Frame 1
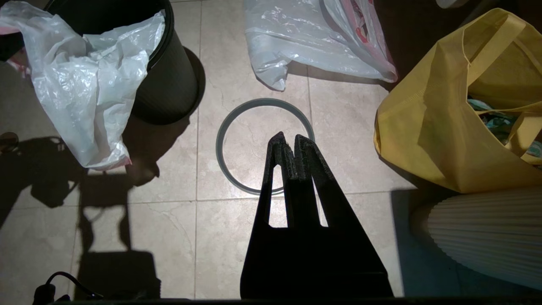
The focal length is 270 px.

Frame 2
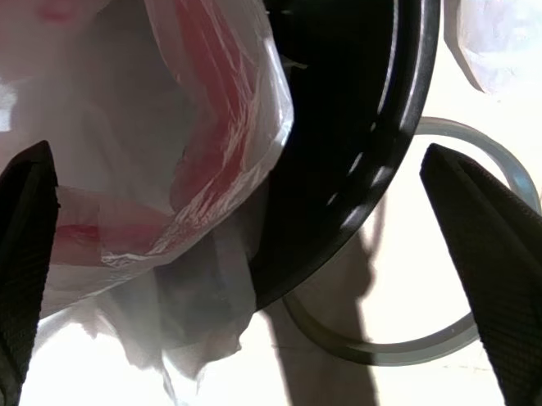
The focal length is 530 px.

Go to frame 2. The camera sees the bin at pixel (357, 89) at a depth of two hundred twelve millimetres.
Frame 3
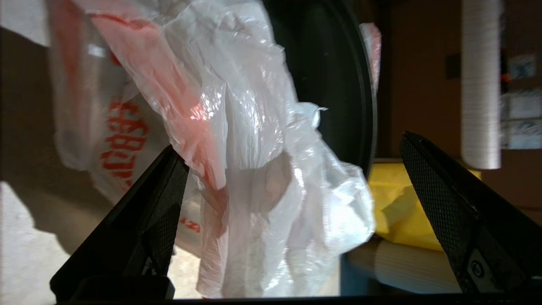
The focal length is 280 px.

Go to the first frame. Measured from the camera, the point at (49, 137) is seven hundred sixteen millimetres away.
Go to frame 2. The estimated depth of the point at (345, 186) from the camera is two hundred fourteen millimetres.
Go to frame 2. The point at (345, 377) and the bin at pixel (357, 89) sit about four hundred thirteen millimetres from each other.
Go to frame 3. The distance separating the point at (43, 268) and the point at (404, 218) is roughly eight hundred thirteen millimetres.
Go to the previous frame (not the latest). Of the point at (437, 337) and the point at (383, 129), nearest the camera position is the point at (383, 129).
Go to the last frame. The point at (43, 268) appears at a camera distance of three hundred ten millimetres.
